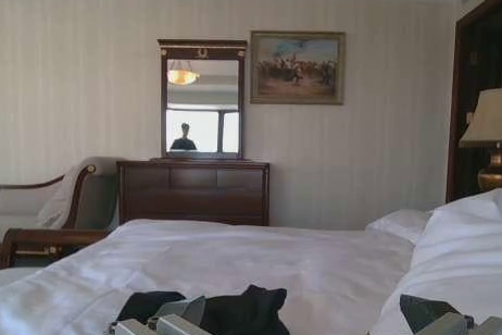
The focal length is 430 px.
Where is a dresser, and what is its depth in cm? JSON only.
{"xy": [226, 191], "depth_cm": 320.0}
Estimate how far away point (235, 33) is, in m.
3.552
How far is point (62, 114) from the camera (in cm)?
359.2
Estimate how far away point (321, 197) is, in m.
3.701
